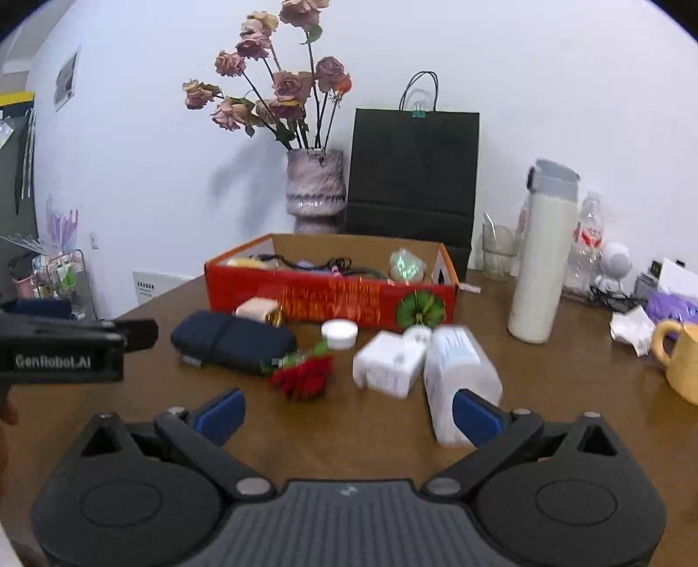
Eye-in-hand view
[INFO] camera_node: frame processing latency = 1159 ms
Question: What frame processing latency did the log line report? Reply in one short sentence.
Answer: The reported frame processing latency was 1159 ms.

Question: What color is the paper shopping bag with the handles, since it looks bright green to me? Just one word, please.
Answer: Black

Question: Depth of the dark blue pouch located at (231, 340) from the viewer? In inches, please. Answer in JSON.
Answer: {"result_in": 12.1}

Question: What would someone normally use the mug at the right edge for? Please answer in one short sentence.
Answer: It is normally used for drinking hot drinks such as coffee or tea.

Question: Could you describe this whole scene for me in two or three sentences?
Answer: A brown table against a white wall holds an open red box, a vase of dusky pink flowers, a tall shopping bag, bottles and various small items. A black gripper with blue pads reaches in from the bottom of the view. Another black device marked GenRobot.AI is partly visible on the left.

